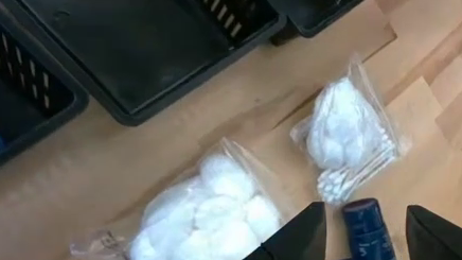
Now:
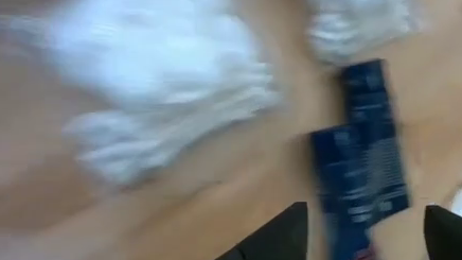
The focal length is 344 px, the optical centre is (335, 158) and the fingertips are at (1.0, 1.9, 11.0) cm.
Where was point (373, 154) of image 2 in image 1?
out of view
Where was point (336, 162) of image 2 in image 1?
out of view
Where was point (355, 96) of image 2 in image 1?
[357, 235]
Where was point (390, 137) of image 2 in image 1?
[389, 259]
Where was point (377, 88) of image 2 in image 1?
[374, 228]
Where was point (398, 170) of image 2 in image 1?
out of view
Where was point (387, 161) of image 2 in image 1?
out of view
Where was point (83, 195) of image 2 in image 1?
out of view
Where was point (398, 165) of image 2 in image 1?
out of view
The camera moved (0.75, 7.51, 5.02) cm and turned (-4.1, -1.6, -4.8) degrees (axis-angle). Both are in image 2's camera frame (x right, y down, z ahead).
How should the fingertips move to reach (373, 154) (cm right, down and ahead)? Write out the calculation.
In image 1: out of view, so can't triangulate
Estimated depth ~ 20.8 cm
Right of the camera = (x - centre x) * depth / focal length = (373 - 335) * 20.8 / 344 = 2.3 cm
Down from the camera = (y - centre y) * depth / focal length = (154 - 158) * 20.8 / 344 = -0.2 cm
From the fingertips = (right, down, depth) - fingertips = (2.3, -0.2, 20.8) - (1.0, 1.9, 11.0) = (1.3, -2.1, 9.8) cm
Between the fingers? no
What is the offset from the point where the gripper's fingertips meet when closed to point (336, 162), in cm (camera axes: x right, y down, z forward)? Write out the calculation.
In image 1: out of view, so can't triangulate
Estimated depth ~ 18.7 cm
Right of the camera = (x - centre x) * depth / focal length = (336 - 335) * 18.7 / 344 = 0.1 cm
Down from the camera = (y - centre y) * depth / focal length = (162 - 158) * 18.7 / 344 = 0.2 cm
From the fingertips = (right, down, depth) - fingertips = (0.1, 0.2, 18.7) - (1.0, 1.9, 11.0) = (-0.9, -1.7, 7.7) cm
Between the fingers? no
